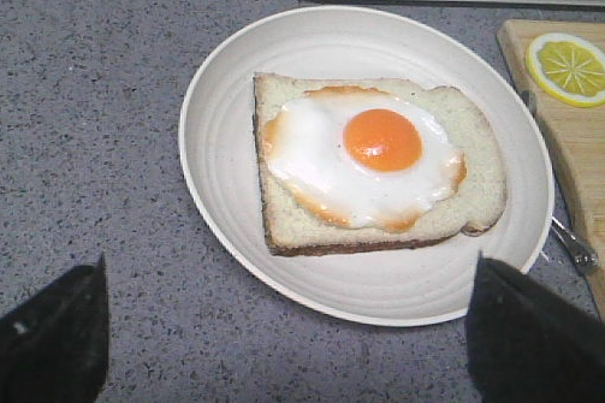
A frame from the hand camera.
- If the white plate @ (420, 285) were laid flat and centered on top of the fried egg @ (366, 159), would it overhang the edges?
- yes
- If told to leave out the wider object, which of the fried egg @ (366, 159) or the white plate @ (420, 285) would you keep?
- the fried egg
